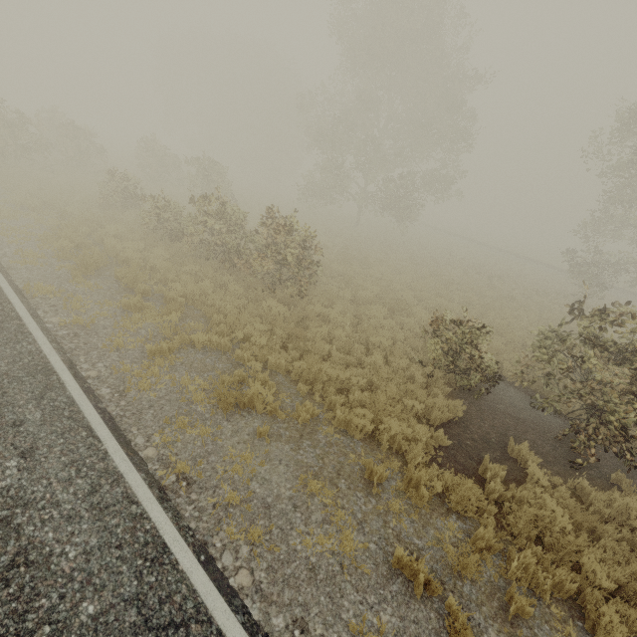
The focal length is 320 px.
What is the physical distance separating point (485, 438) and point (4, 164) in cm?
2676

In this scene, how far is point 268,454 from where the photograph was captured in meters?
5.53

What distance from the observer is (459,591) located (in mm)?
4305

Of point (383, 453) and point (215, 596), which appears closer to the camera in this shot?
point (215, 596)

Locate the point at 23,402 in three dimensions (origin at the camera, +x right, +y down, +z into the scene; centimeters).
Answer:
(-470, 134, 507)

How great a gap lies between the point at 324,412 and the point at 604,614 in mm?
4950

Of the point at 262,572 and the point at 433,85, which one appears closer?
the point at 262,572

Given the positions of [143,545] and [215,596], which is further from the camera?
[143,545]

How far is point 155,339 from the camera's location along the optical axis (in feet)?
25.2

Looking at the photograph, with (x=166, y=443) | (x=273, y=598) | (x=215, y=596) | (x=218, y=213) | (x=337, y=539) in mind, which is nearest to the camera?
(x=215, y=596)

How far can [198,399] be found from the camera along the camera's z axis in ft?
20.4

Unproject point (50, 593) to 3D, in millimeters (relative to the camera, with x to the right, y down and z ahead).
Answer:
(-2689, 2759, 3193)

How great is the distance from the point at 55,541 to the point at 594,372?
30.8 ft

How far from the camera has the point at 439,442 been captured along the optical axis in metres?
7.08

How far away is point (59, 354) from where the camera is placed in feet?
20.6

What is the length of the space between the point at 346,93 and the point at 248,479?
3235cm

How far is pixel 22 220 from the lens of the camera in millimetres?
12477

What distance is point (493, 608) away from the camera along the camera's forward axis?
4219mm

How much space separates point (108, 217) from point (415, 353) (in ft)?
47.8

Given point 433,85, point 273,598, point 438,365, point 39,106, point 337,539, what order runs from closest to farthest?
point 273,598 → point 337,539 → point 438,365 → point 433,85 → point 39,106

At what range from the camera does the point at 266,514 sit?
4.62 metres

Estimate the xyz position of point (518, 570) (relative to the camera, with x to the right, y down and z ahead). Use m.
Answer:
(2.92, 3.70, 4.67)
